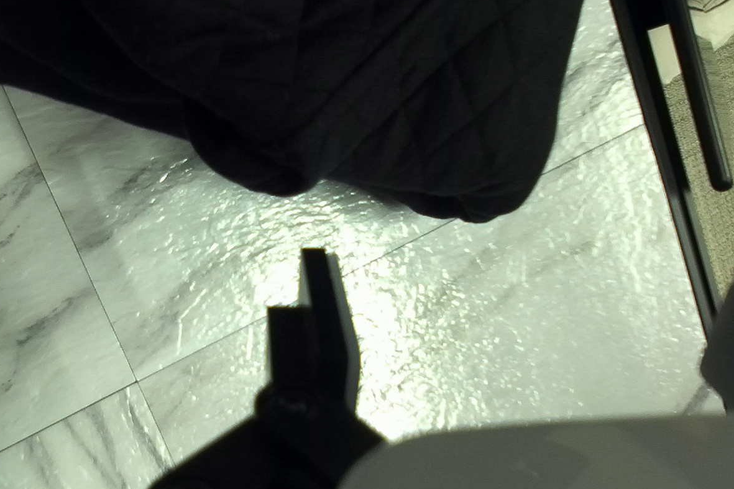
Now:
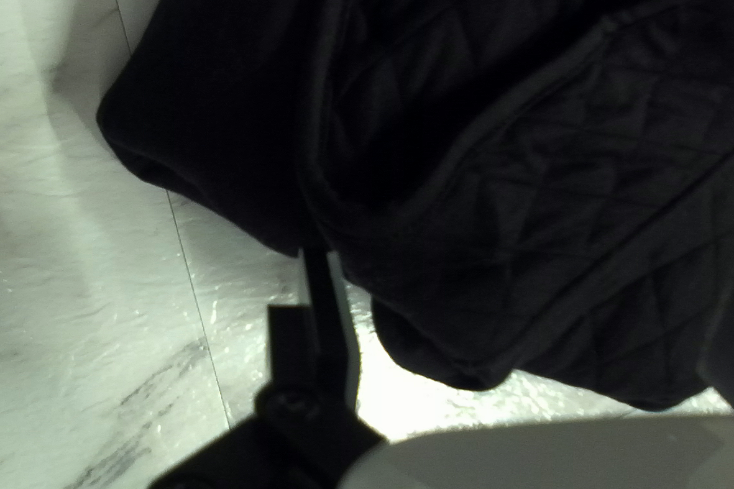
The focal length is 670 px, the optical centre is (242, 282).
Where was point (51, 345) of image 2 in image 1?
out of view
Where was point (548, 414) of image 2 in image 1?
[402, 216]
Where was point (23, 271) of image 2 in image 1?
out of view
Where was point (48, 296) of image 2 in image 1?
out of view
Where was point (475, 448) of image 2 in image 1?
on the gripper
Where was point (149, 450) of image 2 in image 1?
out of view
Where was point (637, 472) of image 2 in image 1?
on the gripper
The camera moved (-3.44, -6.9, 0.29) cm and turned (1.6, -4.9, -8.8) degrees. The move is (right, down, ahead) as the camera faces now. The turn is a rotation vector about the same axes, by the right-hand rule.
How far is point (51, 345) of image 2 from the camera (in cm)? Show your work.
Same point in image 1: out of view, so can't triangulate
Estimated depth: about 24.2 cm
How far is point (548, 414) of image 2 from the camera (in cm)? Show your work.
Same point in image 1: (402, 216)
Lens distortion: small
Corrected for the turn = (402, 216) rotated by (-1.6, 4.9, 8.8) degrees = (470, 264)
Parallax in y = 264 - 414 = -150 px
Pixels from centre = 264 - 282 = -18 px
Depth = (focal length * move down - pixels from centre * move ahead) / parallax = (670 * (-6.9) - (-18) * 0.29) / (-150) = (-4623 - (-5.22)) / (-150) = -4617.78 / (-150) = 30.8 cm
